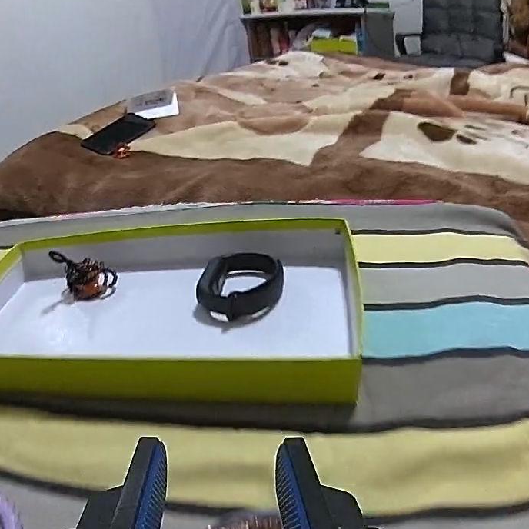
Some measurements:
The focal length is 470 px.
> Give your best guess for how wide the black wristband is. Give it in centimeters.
5.8
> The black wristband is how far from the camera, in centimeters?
30.4
